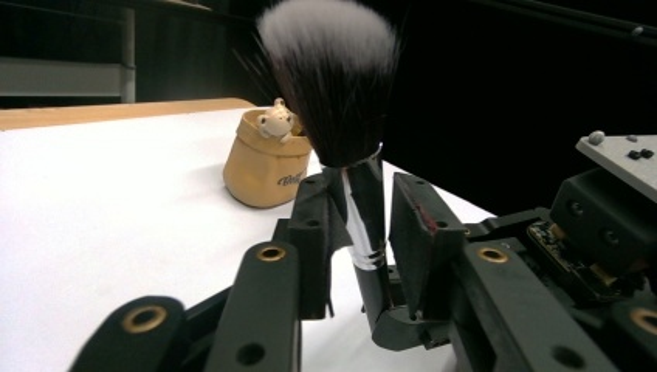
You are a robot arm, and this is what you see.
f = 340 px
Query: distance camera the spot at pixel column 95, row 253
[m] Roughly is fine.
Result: 0.23 metres.
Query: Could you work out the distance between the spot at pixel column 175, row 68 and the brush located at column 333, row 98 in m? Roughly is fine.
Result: 2.02 metres.
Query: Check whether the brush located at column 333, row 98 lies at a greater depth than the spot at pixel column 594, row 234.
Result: No.
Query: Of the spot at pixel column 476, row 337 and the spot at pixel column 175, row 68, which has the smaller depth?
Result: The spot at pixel column 476, row 337.
